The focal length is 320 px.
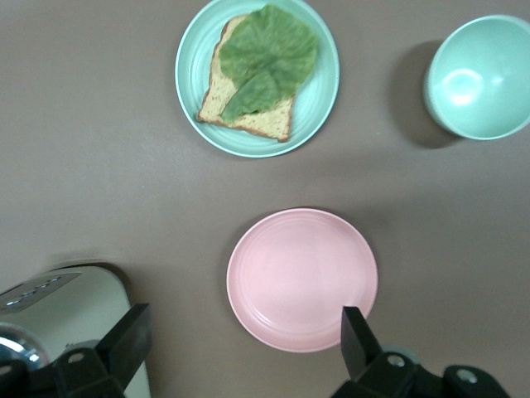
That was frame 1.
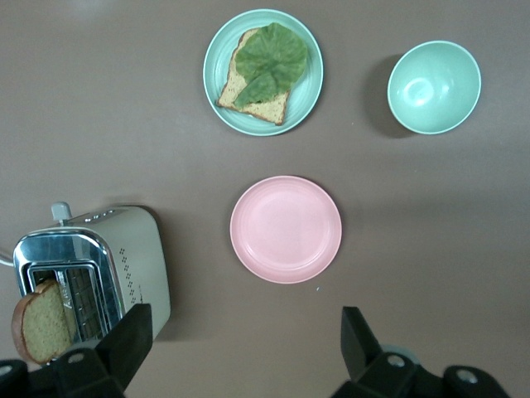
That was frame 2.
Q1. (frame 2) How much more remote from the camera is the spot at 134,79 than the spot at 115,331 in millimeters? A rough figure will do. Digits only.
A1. 449

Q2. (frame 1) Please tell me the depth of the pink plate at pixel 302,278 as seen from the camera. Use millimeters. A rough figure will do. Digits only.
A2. 443

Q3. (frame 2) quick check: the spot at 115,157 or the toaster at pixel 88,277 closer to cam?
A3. toaster at pixel 88,277

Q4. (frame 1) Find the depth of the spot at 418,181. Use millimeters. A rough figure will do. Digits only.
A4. 429

